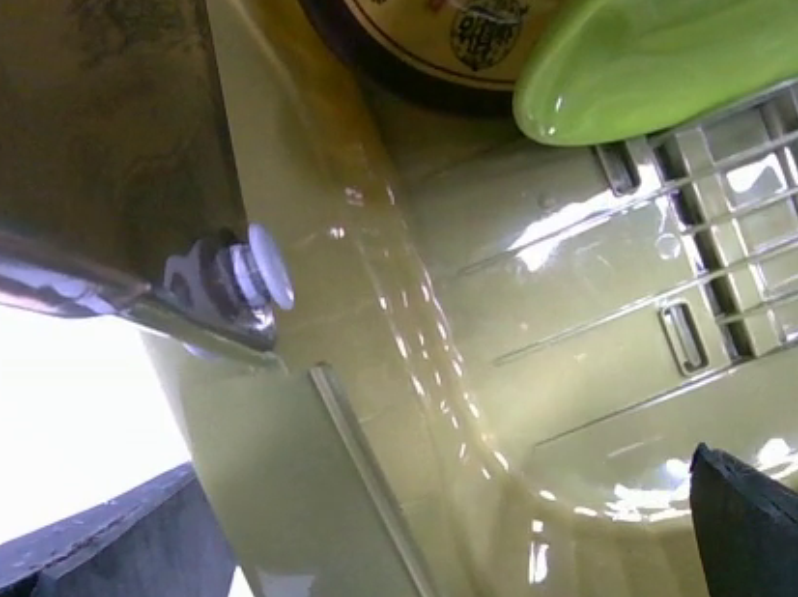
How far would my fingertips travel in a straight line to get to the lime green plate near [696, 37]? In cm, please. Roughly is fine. 14 cm
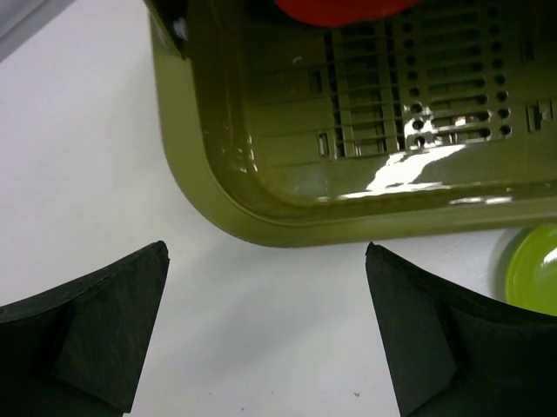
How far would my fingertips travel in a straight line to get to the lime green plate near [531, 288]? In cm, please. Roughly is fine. 31 cm
